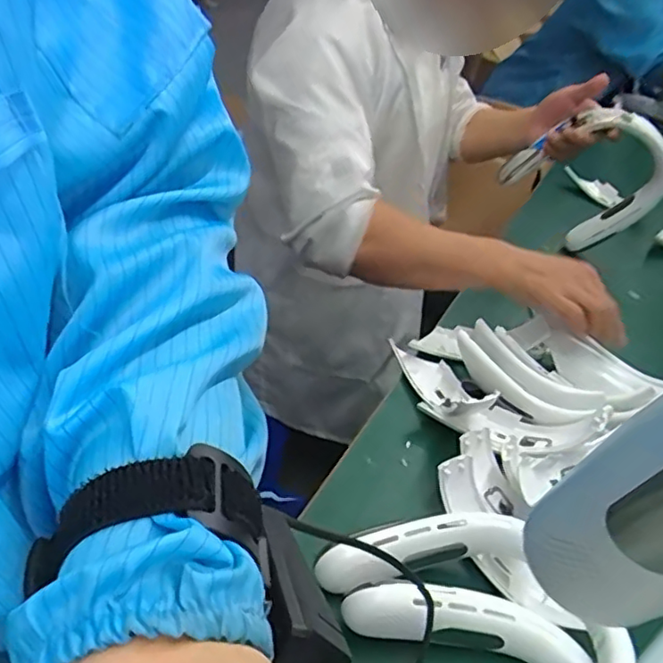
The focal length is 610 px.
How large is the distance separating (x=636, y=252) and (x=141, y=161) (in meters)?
1.059

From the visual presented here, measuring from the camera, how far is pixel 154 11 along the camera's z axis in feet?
0.798

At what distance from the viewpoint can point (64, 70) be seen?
0.225 m

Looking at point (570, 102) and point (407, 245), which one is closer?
point (407, 245)

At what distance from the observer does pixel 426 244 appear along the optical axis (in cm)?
72.3

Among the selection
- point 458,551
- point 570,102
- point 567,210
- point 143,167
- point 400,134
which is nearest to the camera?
point 143,167

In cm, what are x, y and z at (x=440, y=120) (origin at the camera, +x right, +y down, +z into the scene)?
(16.9, -32.7, 95.9)

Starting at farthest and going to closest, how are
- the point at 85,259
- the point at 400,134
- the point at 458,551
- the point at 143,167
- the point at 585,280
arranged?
the point at 400,134, the point at 585,280, the point at 458,551, the point at 143,167, the point at 85,259

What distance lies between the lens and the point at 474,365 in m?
0.696

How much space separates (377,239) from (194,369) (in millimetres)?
565

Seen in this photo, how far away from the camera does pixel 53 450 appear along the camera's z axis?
19.0cm

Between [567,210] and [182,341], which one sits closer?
[182,341]

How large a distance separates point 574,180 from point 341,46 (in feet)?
2.208

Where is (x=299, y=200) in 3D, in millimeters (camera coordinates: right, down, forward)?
(-40, -164, 769)

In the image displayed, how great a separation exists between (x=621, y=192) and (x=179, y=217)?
1.173m

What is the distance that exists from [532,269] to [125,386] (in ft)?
1.980

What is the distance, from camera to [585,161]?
125.3cm

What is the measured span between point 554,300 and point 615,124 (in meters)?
0.327

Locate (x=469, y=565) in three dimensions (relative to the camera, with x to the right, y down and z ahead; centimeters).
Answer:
(12.2, 20.6, 53.1)

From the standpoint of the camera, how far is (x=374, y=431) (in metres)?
0.643

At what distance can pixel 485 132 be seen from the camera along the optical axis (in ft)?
3.391

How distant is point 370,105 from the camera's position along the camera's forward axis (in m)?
0.772

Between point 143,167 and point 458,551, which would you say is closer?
point 143,167
